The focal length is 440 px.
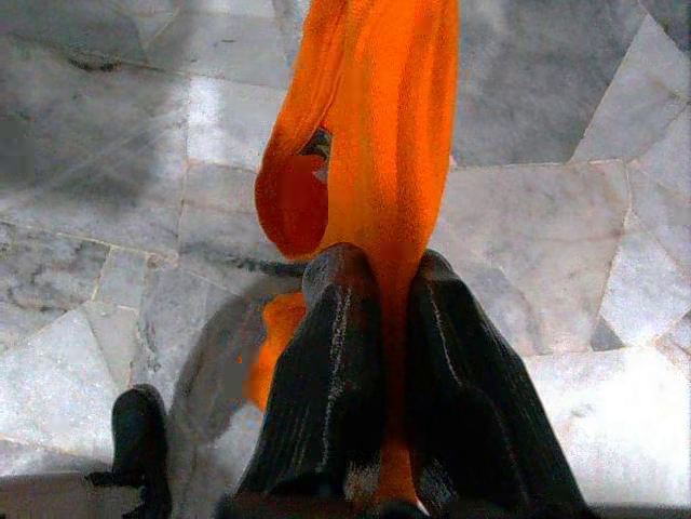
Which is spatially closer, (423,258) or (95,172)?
(423,258)

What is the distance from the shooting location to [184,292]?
0.67 m

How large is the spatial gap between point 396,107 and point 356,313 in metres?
0.04

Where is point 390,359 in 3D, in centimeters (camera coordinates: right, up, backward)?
(0.7, -1.8, -7.6)

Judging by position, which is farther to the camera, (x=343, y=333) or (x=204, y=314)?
(x=204, y=314)

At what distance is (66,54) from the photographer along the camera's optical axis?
71.9cm

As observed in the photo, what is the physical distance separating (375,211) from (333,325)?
2.6 centimetres

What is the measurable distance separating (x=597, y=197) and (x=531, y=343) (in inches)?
10.86

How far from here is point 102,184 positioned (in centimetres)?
68.6

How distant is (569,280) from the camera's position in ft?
2.39

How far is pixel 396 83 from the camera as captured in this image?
85mm

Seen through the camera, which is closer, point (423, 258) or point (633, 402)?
point (423, 258)

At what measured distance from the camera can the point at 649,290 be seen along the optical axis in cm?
73.3

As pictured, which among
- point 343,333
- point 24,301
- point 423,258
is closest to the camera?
point 343,333

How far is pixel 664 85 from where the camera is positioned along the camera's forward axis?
0.76m

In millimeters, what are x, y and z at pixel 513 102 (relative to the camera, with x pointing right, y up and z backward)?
(280, 261, -731)

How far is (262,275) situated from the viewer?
67.7cm

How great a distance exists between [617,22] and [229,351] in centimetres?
85.6

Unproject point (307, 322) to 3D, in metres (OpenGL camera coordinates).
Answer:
(-0.006, -0.010, -0.069)

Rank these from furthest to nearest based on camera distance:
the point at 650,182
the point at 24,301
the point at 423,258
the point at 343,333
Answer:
the point at 650,182 → the point at 24,301 → the point at 423,258 → the point at 343,333

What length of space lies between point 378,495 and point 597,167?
32.33 inches

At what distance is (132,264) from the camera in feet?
2.19

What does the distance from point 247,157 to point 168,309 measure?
0.27 metres
